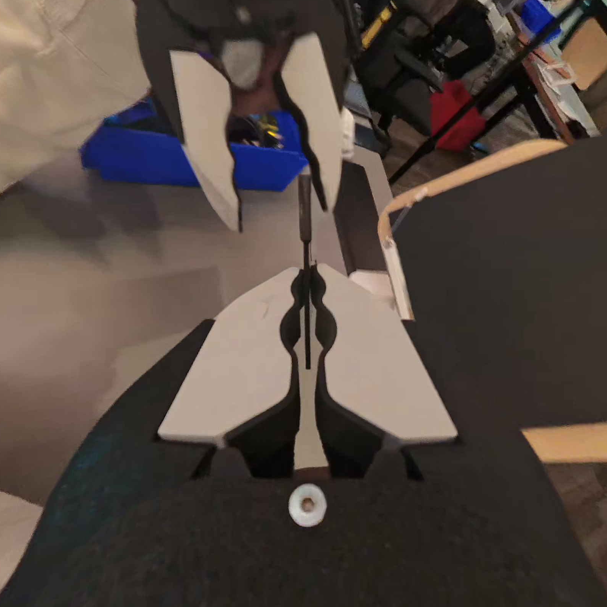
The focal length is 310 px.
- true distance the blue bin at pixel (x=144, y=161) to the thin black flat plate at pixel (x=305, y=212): 0.35 m.
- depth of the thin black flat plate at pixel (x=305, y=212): 0.12 m.
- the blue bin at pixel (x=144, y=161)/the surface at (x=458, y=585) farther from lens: The blue bin at pixel (x=144, y=161).
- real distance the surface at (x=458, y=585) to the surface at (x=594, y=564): 2.44 m.
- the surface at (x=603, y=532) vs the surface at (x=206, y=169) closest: The surface at (x=206, y=169).
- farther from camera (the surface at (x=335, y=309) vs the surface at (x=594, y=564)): The surface at (x=594, y=564).
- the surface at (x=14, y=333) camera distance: 0.31 m.
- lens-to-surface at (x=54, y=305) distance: 0.33 m.
